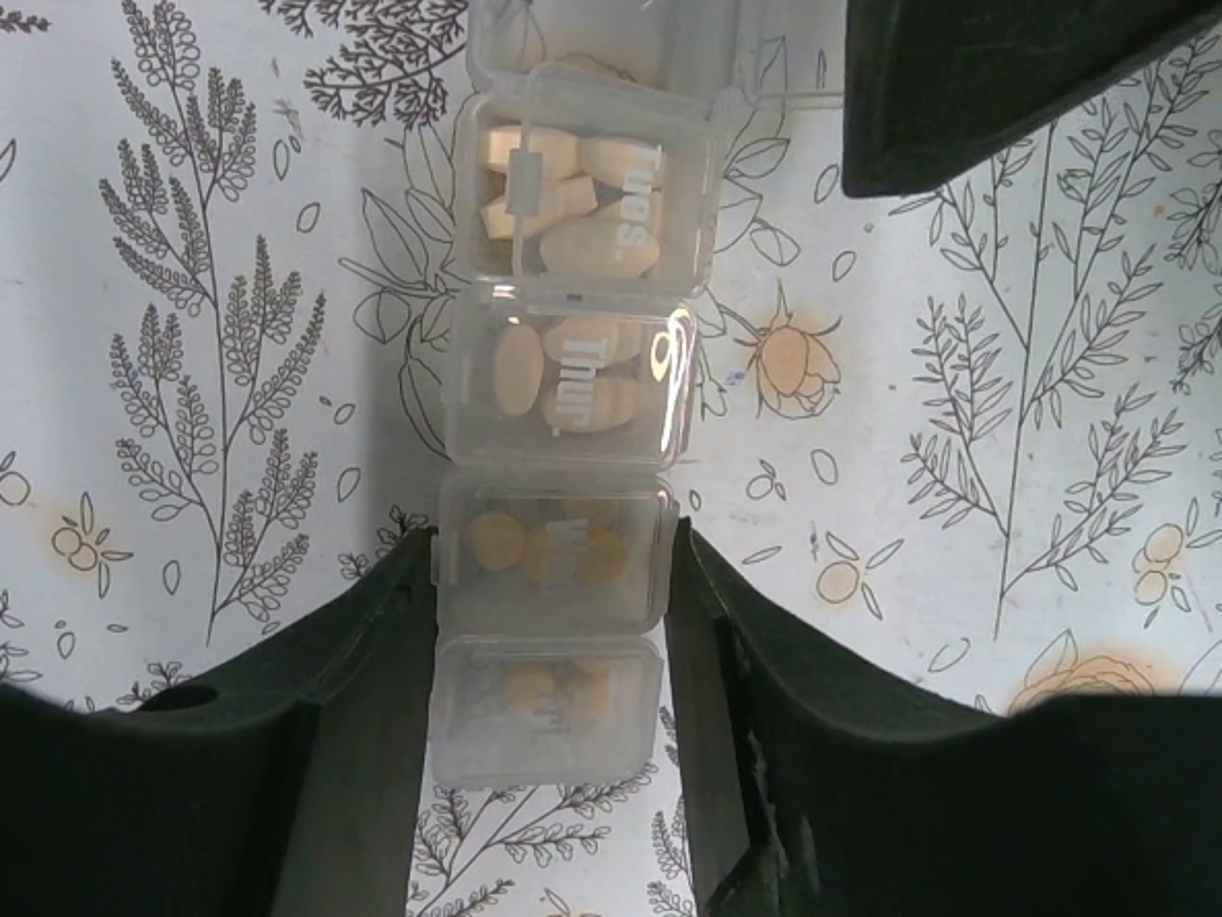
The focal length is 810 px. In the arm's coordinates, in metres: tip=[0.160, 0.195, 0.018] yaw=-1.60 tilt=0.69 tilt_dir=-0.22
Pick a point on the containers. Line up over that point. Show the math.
Containers: at (561, 413)
Going straight down, the gripper lands at: (555, 545)
Error right in the picture ~ -0.001 m
Error up in the picture ~ 0.027 m
Picture right, in the arm's axes = (cos(yaw), sin(yaw)) = (cos(-1.60), sin(-1.60)) = (-0.029, -1.000)
Picture up, in the arm's axes = (-sin(yaw), cos(yaw)) = (1.000, -0.029)
Move = error right * picture right + error up * picture up = -0.001 * (-0.029, -1.000) + 0.027 * (1.000, -0.029) = (0.027, 0.000) m
New position = tip + move = (0.160, 0.195) + (0.027, 0.000) = (0.187, 0.195) m
Length of the move = sqrt(0.027**2 + 0.000**2) = 0.027 m
Lined up before moving (within 0.02 m)? 0.027 >= 0.02, so no
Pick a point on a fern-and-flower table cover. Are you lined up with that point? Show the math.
Fern-and-flower table cover: at (172, 349)
Going straight down, the gripper lands at: (555, 545)
Error right in the picture ~ -0.067 m
Error up in the picture ~ 0.036 m
Picture right, in the arm's axes = (cos(yaw), sin(yaw)) = (cos(-1.60), sin(-1.60)) = (-0.029, -1.000)
Picture up, in the arm's axes = (-sin(yaw), cos(yaw)) = (1.000, -0.029)
Move = error right * picture right + error up * picture up = -0.067 * (-0.029, -1.000) + 0.036 * (1.000, -0.029) = (0.038, 0.066) m
New position = tip + move = (0.160, 0.195) + (0.038, 0.066) = (0.198, 0.261) m
Length of the move = sqrt(0.038**2 + 0.066**2) = 0.076 m
Lined up (within 0.02 m)? 0.076 >= 0.02, so no
